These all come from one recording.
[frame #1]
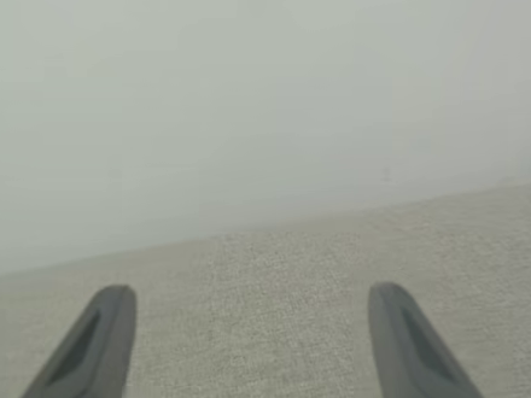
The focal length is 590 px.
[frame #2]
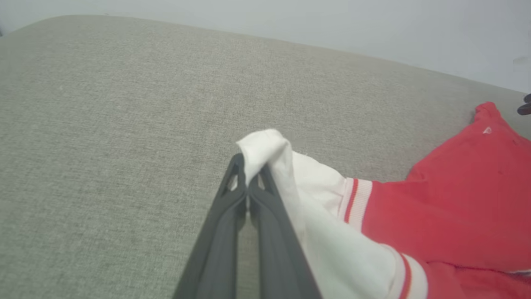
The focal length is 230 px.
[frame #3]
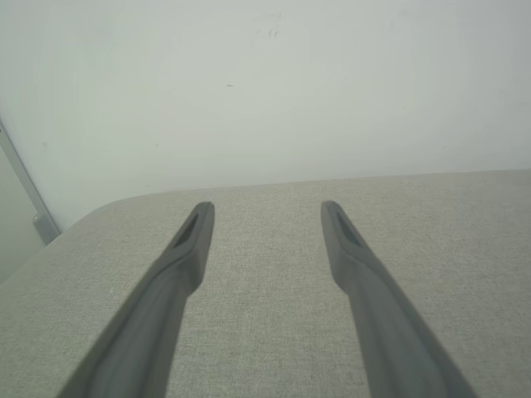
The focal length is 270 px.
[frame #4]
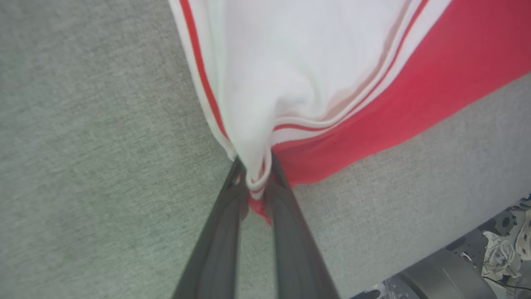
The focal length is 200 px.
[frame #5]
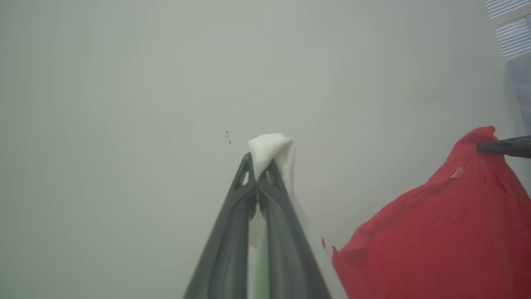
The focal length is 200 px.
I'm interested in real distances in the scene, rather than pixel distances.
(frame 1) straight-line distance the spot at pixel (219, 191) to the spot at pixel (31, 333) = 290 mm
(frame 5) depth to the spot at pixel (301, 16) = 408 mm
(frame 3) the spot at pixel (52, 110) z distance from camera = 677 mm
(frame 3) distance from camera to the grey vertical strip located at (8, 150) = 723 mm
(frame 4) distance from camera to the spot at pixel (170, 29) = 86 mm
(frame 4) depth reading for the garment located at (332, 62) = 96 mm
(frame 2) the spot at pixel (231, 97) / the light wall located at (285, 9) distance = 422 mm
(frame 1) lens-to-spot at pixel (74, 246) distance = 576 mm
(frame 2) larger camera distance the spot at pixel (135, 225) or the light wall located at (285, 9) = The light wall located at (285, 9)
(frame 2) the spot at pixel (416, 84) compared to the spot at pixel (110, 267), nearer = The spot at pixel (110, 267)
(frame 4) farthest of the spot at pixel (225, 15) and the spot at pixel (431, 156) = The spot at pixel (431, 156)
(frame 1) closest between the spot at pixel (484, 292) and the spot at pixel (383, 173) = The spot at pixel (484, 292)
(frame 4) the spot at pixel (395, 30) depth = 97 mm
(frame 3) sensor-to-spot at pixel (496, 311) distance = 214 mm
